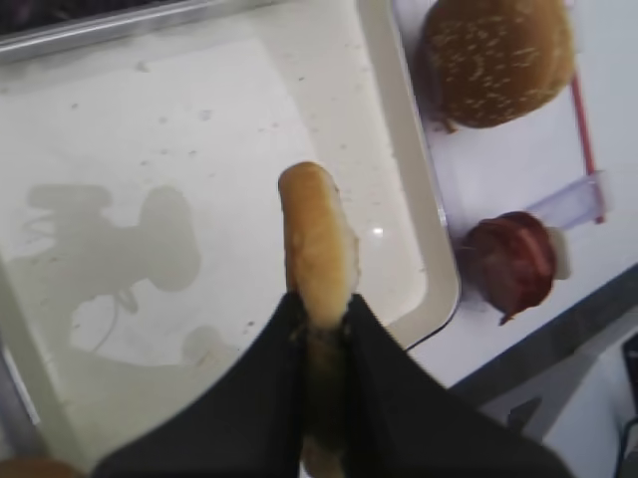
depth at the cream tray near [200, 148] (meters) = 0.278
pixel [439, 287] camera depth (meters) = 0.346
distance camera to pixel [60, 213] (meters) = 0.249
